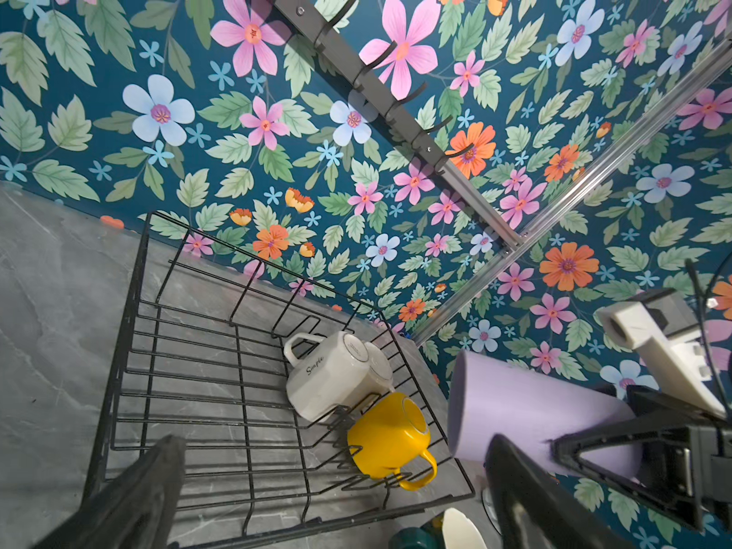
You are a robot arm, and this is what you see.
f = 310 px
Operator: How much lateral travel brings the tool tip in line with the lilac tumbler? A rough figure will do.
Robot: Right 6 inches.
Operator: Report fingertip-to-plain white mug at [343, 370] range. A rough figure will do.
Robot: Approximately 12 inches.
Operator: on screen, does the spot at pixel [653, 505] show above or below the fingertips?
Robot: Below.
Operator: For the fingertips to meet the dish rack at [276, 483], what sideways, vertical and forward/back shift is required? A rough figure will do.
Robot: Left 3 inches, then down 11 inches, then forward 7 inches.
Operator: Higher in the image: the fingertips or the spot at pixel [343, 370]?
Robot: The spot at pixel [343, 370].
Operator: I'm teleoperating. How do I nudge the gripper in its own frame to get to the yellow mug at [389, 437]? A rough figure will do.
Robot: Right 3 inches, then down 11 inches, then forward 8 inches.
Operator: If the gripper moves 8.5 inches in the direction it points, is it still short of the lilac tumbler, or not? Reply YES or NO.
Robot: NO.
